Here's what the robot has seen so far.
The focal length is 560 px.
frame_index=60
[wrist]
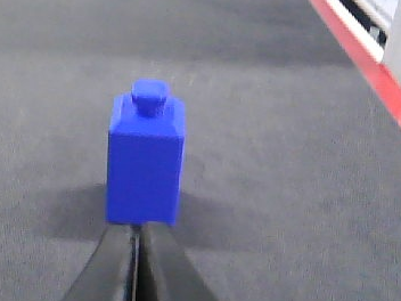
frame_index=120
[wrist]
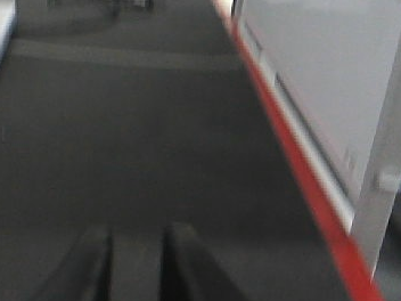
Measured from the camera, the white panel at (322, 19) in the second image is 38.4 in away.
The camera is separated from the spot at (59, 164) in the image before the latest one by 16.7 in.
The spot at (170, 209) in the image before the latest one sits 14.4 in from the camera.
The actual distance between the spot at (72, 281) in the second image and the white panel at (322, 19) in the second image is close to 37.1 in.
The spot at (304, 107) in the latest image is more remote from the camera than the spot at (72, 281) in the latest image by 36.9 in.
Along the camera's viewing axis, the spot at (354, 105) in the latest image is 31.3 in out.
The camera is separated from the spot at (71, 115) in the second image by 38.6 in.
